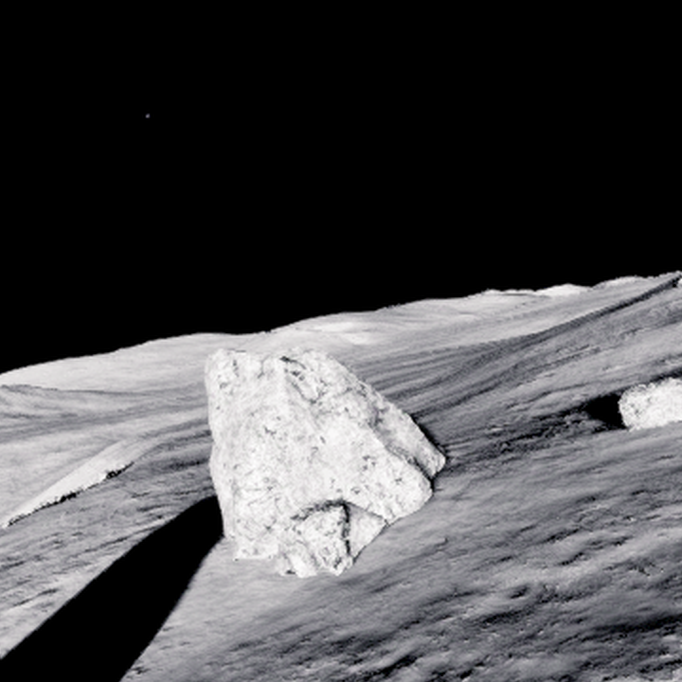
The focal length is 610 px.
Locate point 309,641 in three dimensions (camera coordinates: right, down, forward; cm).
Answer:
(-64, 596, 1137)

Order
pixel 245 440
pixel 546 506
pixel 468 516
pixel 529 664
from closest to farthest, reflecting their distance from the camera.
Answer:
pixel 529 664 → pixel 546 506 → pixel 468 516 → pixel 245 440

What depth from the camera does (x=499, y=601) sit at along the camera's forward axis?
9.68 metres

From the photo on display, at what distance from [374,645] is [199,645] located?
5693mm

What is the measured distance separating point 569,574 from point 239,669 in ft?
22.0

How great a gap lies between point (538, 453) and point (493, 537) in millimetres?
5995

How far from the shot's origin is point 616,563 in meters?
9.44

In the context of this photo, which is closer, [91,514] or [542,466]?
[542,466]

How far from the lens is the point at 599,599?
838cm

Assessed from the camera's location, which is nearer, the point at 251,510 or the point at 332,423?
the point at 251,510

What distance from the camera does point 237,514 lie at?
51.1 feet

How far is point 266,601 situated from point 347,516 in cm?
299

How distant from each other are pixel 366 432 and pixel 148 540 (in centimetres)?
1475

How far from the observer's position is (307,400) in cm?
1693

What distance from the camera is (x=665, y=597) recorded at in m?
7.65

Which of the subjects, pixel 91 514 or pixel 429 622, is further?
pixel 91 514

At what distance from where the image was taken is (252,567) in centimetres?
1746

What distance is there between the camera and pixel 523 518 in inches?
517

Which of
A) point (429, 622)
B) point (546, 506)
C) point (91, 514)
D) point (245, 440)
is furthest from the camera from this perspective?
point (91, 514)

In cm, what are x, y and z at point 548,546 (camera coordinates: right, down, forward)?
(406, 405, 1102)

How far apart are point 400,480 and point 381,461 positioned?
726 millimetres

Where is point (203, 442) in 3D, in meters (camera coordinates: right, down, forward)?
(-14.37, 11.28, 66.31)

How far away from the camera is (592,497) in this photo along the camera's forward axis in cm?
1262
